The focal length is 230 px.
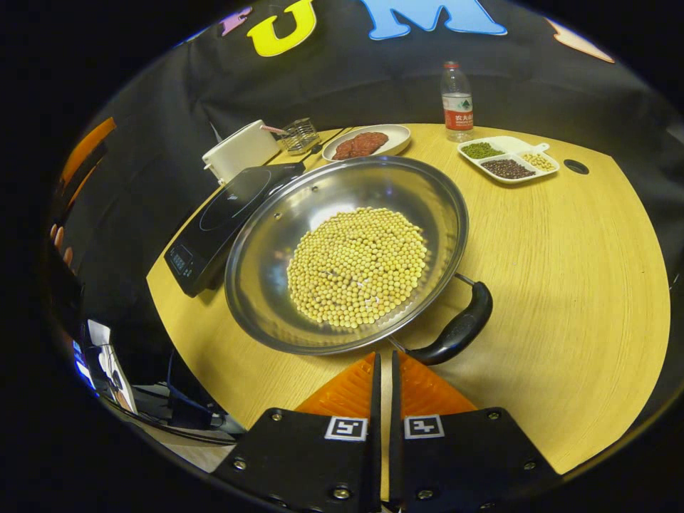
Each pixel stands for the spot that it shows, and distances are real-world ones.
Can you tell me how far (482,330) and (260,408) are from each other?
0.26m

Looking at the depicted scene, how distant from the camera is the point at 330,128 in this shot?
25.82 inches

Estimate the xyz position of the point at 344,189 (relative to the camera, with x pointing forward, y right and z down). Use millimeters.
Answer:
(305, 1, -105)

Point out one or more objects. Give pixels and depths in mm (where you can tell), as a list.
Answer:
- white toaster (239, 149): 552 mm
- black induction cooktop (225, 214): 398 mm
- round wooden table (567, 285): 150 mm
- white tray (506, 158): 281 mm
- shiny metal pot (346, 253): 268 mm
- water bottle (456, 96)

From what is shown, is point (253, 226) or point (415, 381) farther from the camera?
point (253, 226)

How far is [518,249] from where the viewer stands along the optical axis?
203 millimetres

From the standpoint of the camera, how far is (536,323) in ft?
0.48

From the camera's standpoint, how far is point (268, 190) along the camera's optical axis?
0.39 metres

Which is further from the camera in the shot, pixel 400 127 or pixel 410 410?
pixel 400 127

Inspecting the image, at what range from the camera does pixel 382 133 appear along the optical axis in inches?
18.42

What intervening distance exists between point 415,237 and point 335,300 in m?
0.12

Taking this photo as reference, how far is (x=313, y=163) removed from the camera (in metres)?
0.52

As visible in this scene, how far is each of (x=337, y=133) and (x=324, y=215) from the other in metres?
0.45

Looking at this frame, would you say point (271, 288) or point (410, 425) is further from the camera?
point (271, 288)

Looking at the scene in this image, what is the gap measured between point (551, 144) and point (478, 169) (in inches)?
9.87

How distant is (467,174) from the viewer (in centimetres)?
31.0

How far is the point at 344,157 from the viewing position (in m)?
0.45

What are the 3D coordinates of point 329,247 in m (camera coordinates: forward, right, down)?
(0.283, -0.016, -0.013)
